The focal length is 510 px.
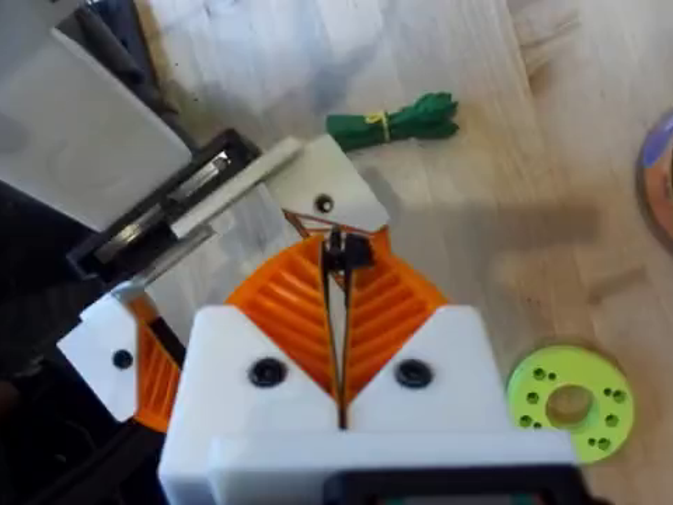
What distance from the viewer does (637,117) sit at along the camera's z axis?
389mm

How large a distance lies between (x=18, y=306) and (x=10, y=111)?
1.357m

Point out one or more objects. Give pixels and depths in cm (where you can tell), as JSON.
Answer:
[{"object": "small black screw", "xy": [348, 253], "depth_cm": 17.9}, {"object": "white holder", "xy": [327, 209]}, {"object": "slim green vegetable", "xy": [394, 118], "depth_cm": 39.9}]

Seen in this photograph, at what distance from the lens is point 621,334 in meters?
0.397

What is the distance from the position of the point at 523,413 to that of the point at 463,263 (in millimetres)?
122

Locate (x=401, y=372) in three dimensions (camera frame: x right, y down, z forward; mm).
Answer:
(18, 33, 140)

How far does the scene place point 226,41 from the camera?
441mm

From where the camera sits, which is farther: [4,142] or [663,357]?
[663,357]

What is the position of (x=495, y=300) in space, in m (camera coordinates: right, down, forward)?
(0.126, 0.039, 0.411)

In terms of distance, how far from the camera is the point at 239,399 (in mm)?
129

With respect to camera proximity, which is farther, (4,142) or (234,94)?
(234,94)

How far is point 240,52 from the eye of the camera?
1.440 ft

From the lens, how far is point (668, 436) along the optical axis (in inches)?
15.53

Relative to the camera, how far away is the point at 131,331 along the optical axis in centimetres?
25.5

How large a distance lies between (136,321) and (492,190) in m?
0.283

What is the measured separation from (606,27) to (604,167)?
0.107 m

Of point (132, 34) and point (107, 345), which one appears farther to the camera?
point (132, 34)

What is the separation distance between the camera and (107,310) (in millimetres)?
255
